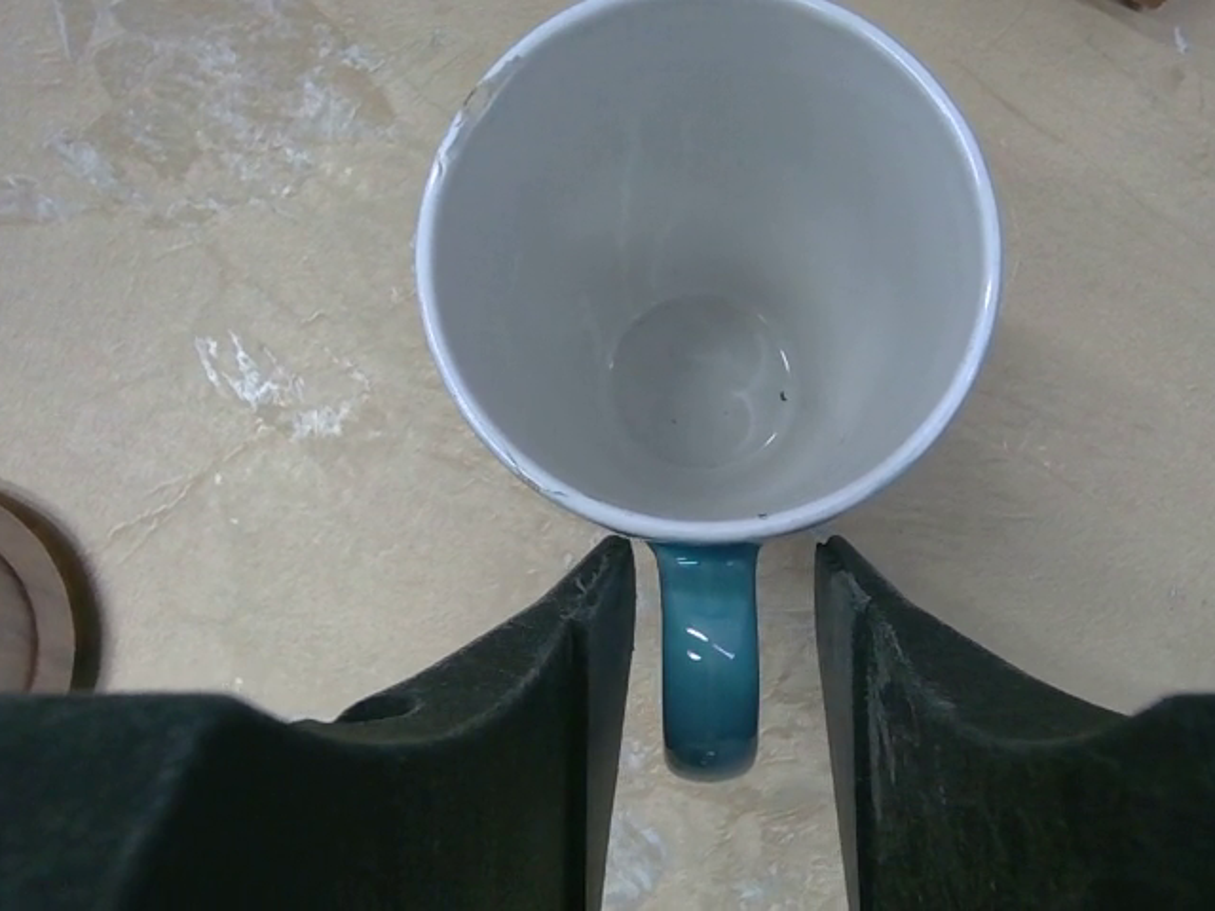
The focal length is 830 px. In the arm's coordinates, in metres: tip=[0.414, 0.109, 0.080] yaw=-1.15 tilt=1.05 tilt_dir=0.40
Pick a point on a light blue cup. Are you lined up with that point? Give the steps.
Light blue cup: pixel (709, 247)
Spot straight below the gripper: (724, 553)
Offset right in the picture ≈ -0.003 m
Offset up in the picture ≈ 0.070 m
Picture right, in the arm's axes = (cos(yaw), sin(yaw)) = (cos(-1.15), sin(-1.15)) = (0.408, -0.913)
Picture up, in the arm's axes = (-sin(yaw), cos(yaw)) = (0.913, 0.408)
Move = offset right * picture right + offset up * picture up = -0.003 * (0.408, -0.913) + 0.070 * (0.913, 0.408) = (0.063, 0.031) m
Goal = tip + move = (0.414, 0.109) + (0.063, 0.031) = (0.477, 0.140) m
Length of the move = sqrt(0.063^2 + 0.031^2) = 0.070 m
Lined up (within 0.02 m)? 0.070 >= 0.02, so no
